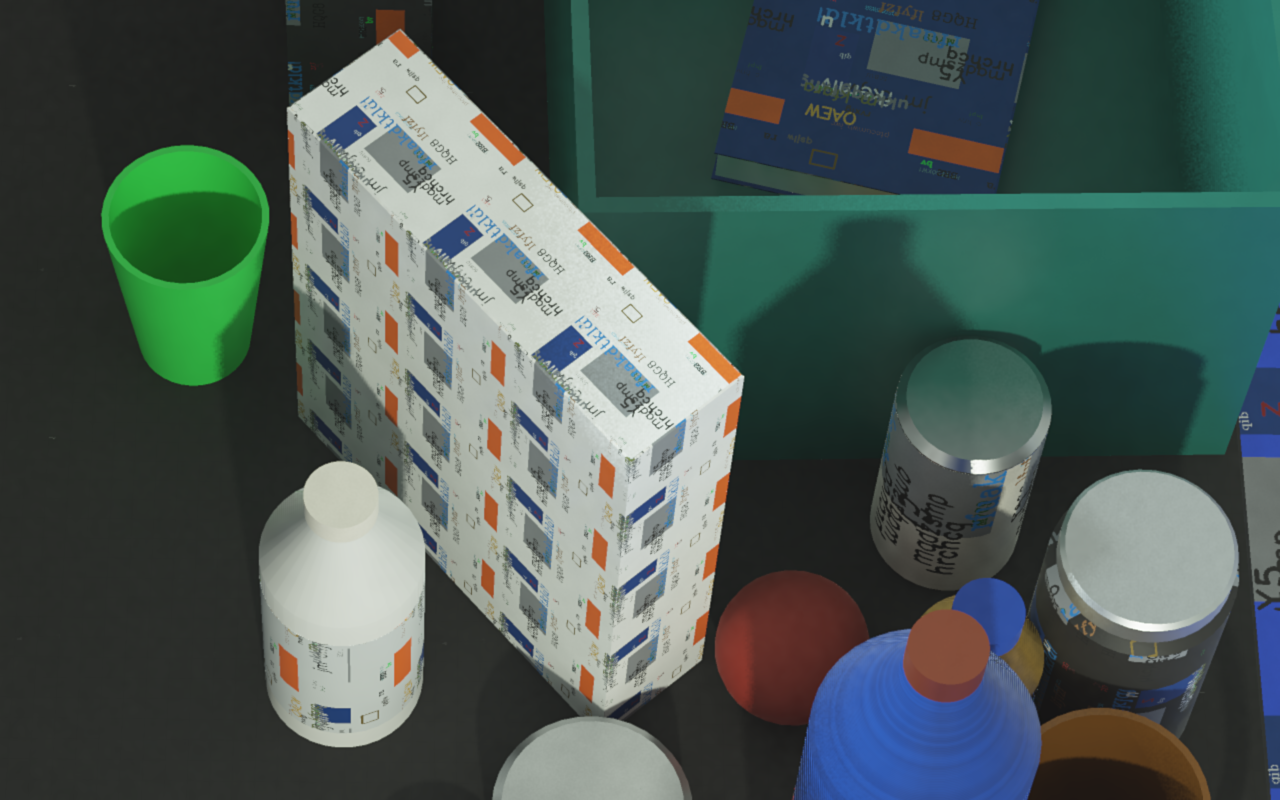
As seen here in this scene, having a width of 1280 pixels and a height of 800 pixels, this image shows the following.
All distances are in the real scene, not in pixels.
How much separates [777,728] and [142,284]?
33.5 centimetres

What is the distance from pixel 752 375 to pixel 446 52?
0.264 meters

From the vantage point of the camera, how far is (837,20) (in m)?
2.072

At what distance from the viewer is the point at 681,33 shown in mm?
2092

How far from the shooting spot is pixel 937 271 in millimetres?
1846

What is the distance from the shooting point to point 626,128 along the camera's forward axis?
2.066 metres

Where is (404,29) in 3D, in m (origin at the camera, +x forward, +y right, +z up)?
(1.951, -0.103, 0.163)

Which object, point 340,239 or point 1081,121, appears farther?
point 1081,121

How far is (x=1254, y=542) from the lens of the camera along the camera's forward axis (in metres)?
2.880

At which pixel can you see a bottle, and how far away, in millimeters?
(342, 608), 1804 millimeters

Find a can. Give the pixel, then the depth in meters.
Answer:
(959,461), 1.859 meters

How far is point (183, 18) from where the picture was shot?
6.842 feet

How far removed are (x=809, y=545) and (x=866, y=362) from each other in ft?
0.335

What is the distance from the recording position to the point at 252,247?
195.3cm

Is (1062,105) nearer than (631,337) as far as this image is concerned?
No

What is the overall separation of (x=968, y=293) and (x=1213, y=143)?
18.4 centimetres

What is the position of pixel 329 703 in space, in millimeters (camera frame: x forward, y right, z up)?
(1875, -131, -128)

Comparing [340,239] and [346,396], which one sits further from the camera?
[346,396]

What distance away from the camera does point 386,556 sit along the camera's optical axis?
5.913 ft
